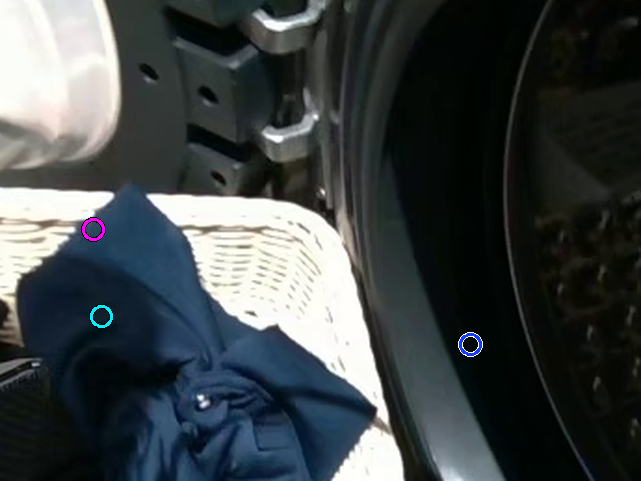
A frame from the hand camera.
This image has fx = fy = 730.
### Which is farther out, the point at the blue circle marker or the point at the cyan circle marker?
The point at the blue circle marker

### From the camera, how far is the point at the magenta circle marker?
Approximately 34.1 centimeters

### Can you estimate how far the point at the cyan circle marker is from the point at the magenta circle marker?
Approximately 5.0 centimeters

